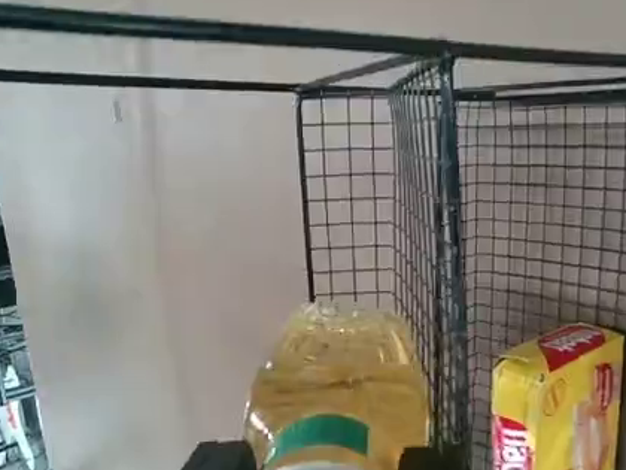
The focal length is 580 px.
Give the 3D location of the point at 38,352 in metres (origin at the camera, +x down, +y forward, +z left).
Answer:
(0.271, 1.352, 0.624)

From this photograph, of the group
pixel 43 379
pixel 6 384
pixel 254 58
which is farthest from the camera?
pixel 6 384

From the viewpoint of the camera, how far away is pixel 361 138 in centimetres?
49.2

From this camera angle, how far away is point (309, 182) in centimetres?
55.1

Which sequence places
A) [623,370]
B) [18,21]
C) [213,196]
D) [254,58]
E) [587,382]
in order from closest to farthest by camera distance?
[18,21], [587,382], [623,370], [254,58], [213,196]

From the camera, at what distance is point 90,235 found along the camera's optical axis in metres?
0.997

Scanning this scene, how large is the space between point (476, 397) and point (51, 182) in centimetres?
92.1

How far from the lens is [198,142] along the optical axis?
27.22 inches

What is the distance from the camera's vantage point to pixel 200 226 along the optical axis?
2.355 ft

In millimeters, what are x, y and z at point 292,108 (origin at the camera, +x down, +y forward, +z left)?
(-118, 556, 17)

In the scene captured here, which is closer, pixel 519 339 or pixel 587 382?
pixel 587 382

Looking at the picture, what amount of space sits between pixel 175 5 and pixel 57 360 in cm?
86.3

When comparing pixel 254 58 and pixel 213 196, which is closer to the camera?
pixel 254 58

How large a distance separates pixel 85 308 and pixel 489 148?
0.874 m

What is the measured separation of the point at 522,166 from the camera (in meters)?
0.384

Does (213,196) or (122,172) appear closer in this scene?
(213,196)

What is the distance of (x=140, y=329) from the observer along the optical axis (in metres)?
0.902

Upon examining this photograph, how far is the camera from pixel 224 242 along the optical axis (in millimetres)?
684

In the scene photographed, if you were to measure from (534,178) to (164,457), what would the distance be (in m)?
0.766

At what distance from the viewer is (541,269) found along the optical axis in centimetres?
38.1

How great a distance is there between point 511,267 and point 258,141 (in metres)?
0.307

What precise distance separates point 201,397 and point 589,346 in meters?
0.587

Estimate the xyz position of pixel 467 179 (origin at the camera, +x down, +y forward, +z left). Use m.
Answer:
(-0.040, 0.419, -0.113)
